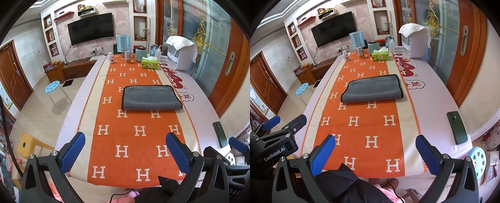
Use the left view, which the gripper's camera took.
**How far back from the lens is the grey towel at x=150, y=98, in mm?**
471

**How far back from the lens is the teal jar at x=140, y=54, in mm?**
758

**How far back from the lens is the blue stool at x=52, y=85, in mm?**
1234

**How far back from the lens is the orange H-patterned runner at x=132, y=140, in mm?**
343

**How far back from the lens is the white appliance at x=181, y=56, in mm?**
602

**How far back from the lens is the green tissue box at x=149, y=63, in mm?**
687

